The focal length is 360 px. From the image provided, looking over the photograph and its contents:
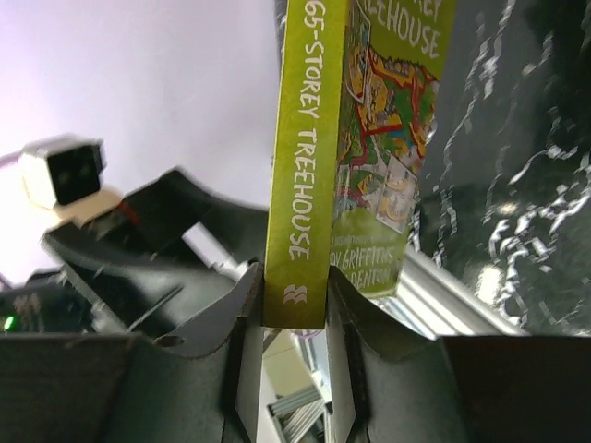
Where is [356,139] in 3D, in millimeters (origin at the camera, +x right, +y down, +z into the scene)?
(26, -38, 162)

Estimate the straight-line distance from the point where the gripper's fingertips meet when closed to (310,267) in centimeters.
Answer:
2.0

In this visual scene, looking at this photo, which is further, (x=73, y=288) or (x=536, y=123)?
(x=73, y=288)

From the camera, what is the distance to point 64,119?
61.7cm

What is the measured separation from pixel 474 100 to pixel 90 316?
355 millimetres

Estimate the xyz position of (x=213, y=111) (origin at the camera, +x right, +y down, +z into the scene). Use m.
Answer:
(-0.167, -0.224, 0.708)

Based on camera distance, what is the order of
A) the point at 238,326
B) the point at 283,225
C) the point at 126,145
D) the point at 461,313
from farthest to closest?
the point at 126,145, the point at 461,313, the point at 283,225, the point at 238,326

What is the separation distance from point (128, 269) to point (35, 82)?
21.93 inches

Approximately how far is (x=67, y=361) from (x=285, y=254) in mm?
98

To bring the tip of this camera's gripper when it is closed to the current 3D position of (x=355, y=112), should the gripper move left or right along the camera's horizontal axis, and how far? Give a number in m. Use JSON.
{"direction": "right", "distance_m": 0.027}

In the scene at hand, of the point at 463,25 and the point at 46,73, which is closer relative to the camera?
the point at 463,25

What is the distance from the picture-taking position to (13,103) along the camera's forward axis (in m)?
0.58

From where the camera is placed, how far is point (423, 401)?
4.0 cm

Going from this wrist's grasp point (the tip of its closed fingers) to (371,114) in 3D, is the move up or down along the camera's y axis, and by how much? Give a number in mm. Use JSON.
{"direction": "up", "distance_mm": 70}

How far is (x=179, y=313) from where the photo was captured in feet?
0.72

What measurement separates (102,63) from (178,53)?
0.417 feet

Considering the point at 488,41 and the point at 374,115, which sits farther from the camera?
the point at 488,41

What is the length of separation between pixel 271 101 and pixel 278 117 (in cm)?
65.2

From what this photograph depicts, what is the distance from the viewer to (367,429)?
6.6cm

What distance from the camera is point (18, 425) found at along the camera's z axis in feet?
0.10

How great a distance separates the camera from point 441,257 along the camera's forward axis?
369 mm

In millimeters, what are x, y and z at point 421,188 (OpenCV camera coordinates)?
(126, -38, 371)

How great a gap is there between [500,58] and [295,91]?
0.671 ft

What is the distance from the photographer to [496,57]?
25.9 centimetres

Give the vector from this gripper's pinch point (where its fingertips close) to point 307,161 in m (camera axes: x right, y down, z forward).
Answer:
(0.005, -0.043, -0.019)

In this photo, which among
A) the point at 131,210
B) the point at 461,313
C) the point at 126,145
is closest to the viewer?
the point at 131,210

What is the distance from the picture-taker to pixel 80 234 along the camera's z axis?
22.2 centimetres
